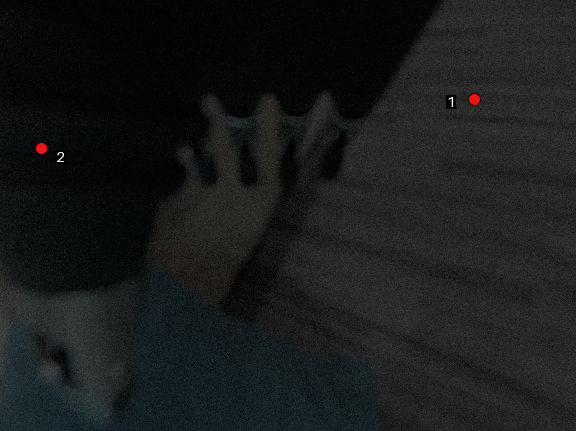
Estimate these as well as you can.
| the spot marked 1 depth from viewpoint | 49 centimeters. |
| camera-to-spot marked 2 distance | 6 centimeters. |
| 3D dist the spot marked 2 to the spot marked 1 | 62 centimeters. |
